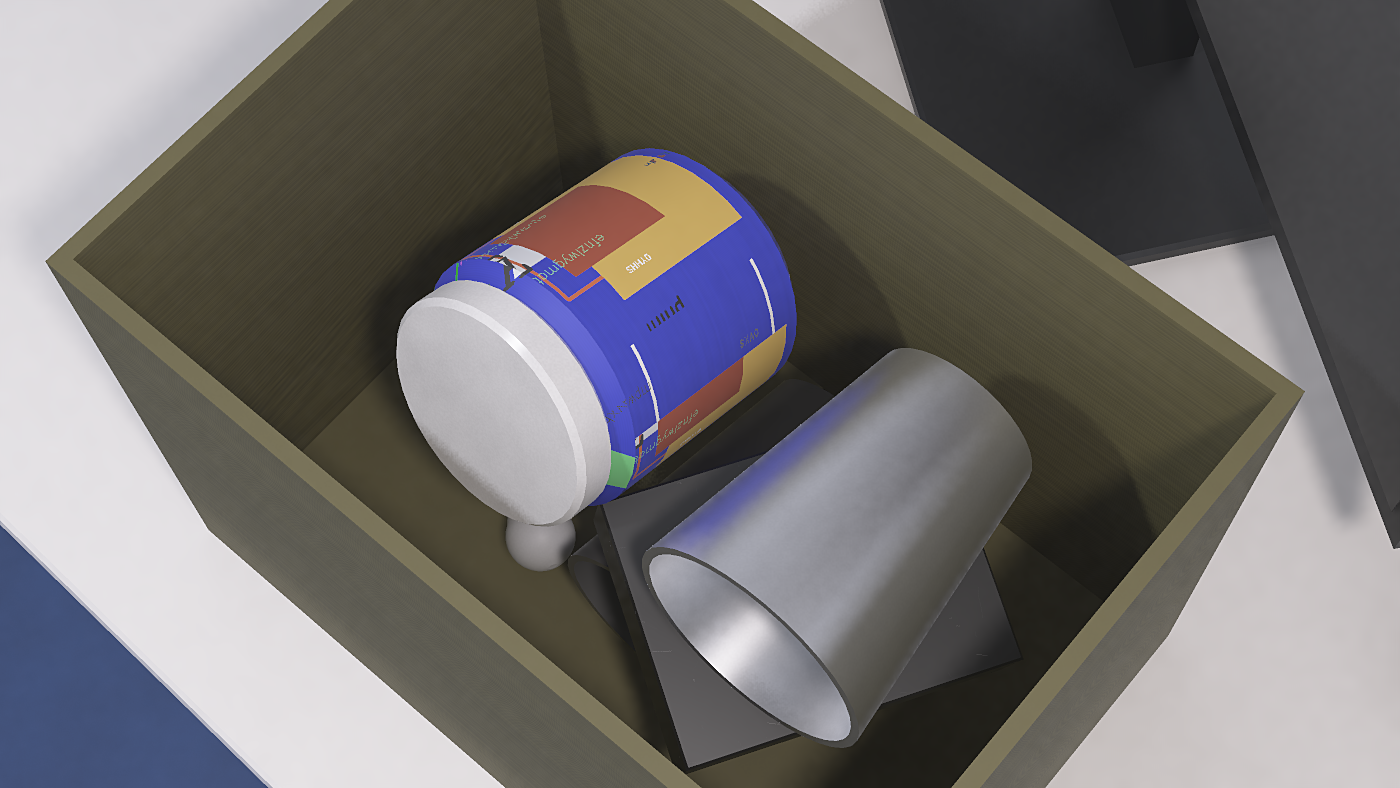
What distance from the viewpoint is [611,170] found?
72.2 centimetres

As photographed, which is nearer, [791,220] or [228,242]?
[228,242]

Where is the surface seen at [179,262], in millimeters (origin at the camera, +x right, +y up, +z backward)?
(-162, 41, -701)

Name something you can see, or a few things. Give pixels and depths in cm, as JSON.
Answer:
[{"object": "cup", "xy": [843, 543], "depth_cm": 64.1}]

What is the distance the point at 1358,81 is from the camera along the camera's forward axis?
0.67 m

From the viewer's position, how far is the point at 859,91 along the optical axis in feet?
2.20

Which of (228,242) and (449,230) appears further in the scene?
(449,230)

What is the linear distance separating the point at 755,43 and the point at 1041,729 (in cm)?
22.5

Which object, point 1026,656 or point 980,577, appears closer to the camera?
point 980,577

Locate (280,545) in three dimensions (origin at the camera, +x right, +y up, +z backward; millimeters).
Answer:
(-139, -50, -750)

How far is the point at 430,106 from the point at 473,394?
0.13 meters

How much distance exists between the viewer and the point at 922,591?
654mm

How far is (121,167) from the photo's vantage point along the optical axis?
91.8 cm

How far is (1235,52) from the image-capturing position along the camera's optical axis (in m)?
0.77

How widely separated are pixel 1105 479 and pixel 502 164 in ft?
0.84

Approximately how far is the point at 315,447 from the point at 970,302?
27.7cm

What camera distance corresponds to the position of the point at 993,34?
0.93m

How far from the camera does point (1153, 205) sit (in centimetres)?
89.2
